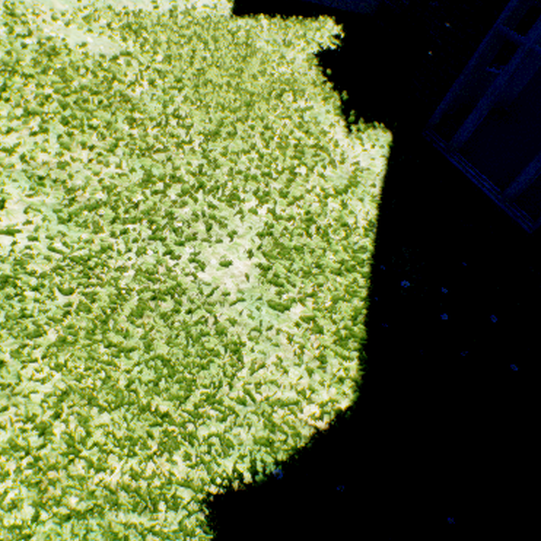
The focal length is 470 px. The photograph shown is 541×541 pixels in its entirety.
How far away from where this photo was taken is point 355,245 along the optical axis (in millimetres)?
6077

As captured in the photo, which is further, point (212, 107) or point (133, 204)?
point (212, 107)

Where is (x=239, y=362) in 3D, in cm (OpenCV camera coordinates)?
(-31, 88, 451)

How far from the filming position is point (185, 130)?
6736mm

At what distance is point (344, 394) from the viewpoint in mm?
4352

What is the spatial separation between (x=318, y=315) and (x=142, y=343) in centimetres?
185

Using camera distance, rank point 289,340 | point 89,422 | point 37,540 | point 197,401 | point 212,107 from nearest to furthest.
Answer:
point 37,540
point 89,422
point 197,401
point 289,340
point 212,107

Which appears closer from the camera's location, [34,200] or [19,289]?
[19,289]

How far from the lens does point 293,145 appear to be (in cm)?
720

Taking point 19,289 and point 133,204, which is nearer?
point 19,289

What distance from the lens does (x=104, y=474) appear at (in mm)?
3453

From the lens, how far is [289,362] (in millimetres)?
4597

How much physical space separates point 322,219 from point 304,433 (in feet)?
9.60

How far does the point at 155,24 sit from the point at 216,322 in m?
7.03

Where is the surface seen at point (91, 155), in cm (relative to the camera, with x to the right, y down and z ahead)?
(-235, -151, 583)

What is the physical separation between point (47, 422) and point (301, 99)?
7.03 meters

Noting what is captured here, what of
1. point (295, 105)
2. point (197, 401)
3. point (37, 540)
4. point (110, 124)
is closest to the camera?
point (37, 540)

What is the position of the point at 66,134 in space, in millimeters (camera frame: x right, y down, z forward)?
(-2734, -1824, 5923)

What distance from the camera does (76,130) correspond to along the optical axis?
605cm

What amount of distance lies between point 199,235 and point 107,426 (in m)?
2.48

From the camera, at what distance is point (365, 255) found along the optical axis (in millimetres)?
5996

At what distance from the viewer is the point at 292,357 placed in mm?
4631

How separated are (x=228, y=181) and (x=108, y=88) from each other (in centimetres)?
253
